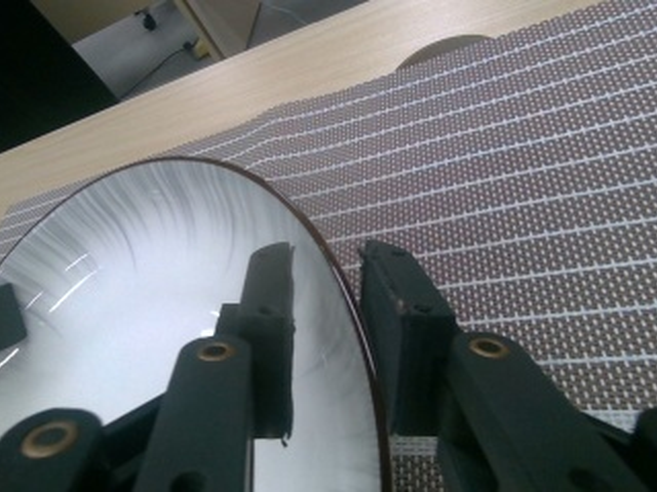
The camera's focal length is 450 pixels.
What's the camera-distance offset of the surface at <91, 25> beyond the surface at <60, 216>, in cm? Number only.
129.2
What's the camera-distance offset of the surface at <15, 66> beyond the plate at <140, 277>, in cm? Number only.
91.8
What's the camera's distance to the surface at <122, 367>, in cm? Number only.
17.2
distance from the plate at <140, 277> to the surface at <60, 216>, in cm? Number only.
4.0
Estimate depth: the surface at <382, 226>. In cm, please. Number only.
16.7
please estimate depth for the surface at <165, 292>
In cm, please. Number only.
17.5
